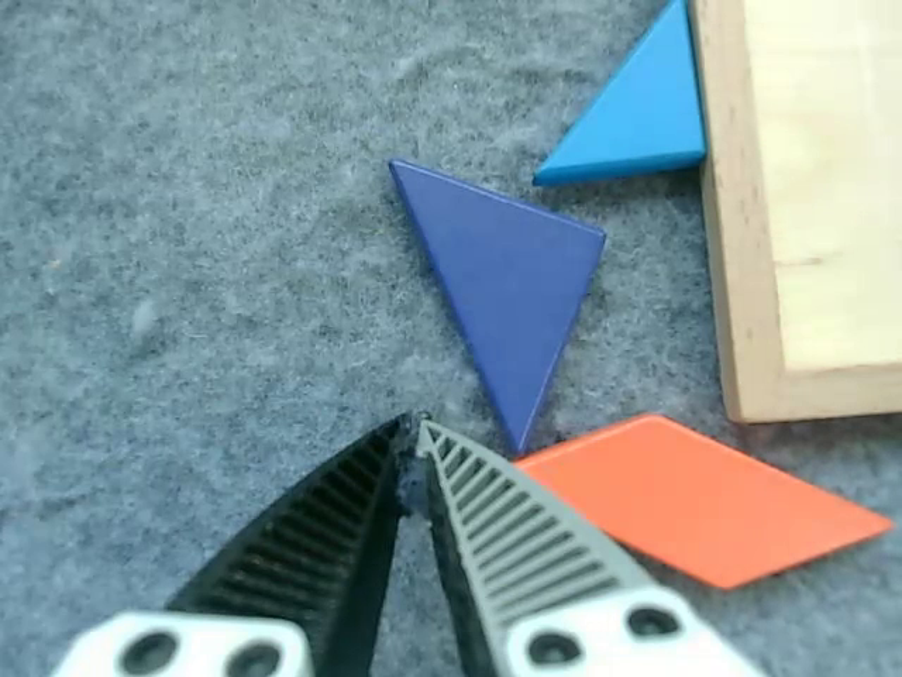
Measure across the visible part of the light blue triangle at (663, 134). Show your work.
Physical span ≈ 2.4 cm
Endpoints: (604, 87), (698, 162)
Span in pixels = √((698 - 604)² + (162 - 87)²) = 120 px
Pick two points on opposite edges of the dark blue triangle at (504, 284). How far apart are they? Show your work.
Physical span ≈ 3.3 cm
Endpoints: (451, 308), (603, 241)
Span in pixels = √((603 - 451)² + (308 - 241)²) = 166 px
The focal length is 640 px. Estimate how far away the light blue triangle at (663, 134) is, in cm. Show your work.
Depth = focal length · physical span / span in pixels = 640 · 2.4 / 120 = 12.8 cm
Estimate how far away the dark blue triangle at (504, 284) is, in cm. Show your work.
Depth = focal length · physical span / span in pixels = 640 · 3.3 / 166 = 12.7 cm
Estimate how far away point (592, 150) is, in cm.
12.7
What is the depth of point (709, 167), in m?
0.127
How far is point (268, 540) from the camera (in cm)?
9.1
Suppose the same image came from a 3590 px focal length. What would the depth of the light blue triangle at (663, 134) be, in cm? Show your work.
Depth = focal length · physical span / span in pixels = 3590 · 2.4 / 120 = 71.8 cm
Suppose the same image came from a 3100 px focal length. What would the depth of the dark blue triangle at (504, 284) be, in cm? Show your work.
Depth = focal length · physical span / span in pixels = 3100 · 3.3 / 166 = 61.6 cm
